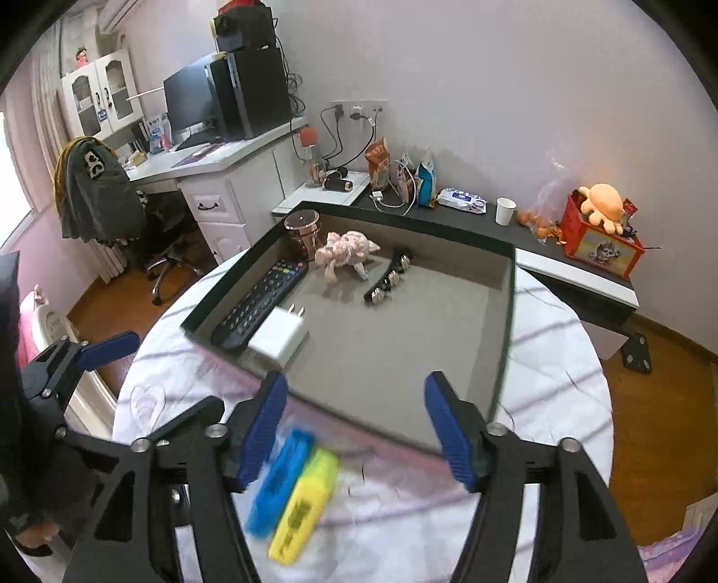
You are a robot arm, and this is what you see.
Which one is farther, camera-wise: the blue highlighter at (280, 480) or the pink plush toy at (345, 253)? The pink plush toy
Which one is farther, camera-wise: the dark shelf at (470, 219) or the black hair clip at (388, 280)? The dark shelf
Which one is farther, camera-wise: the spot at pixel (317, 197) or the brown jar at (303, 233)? The spot at pixel (317, 197)
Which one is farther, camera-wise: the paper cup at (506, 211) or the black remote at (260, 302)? The paper cup
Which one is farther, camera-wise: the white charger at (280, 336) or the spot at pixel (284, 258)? The spot at pixel (284, 258)
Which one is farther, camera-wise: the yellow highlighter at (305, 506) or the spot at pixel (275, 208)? The spot at pixel (275, 208)
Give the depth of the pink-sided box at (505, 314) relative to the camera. 0.228 meters
